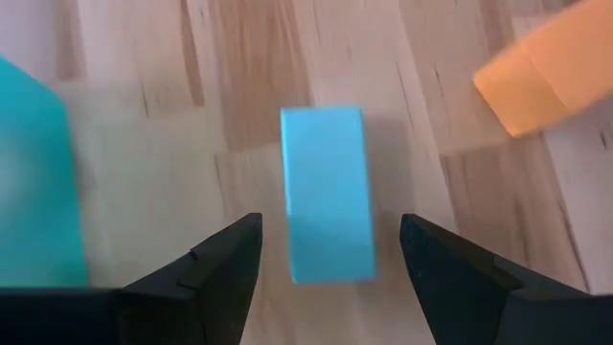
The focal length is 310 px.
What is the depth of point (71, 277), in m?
0.11
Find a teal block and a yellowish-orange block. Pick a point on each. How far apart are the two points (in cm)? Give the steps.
Teal block: at (322, 132), depth ≈ 11.0 cm
Yellowish-orange block: at (543, 80), depth ≈ 9.8 cm
Offset across the image ≈ 7.2 cm
Depth offset = 11.0 - 9.8 = 1.2 cm
Distance = sqrt(offset across the image^2 + depth offset^2) = sqrt(7.2^2 + 1.2^2) = 7.3 cm
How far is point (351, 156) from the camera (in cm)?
10.9
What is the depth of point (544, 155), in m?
0.12
